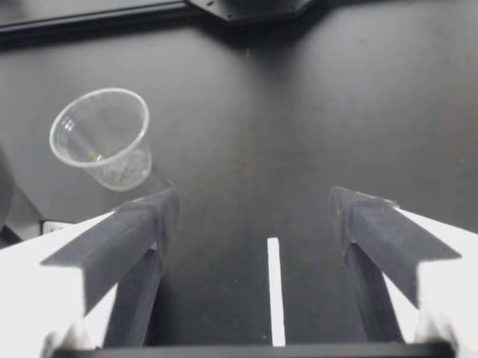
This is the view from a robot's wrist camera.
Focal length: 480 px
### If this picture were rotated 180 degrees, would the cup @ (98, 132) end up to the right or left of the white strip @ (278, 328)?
right

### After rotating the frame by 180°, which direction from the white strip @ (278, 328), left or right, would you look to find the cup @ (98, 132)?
right

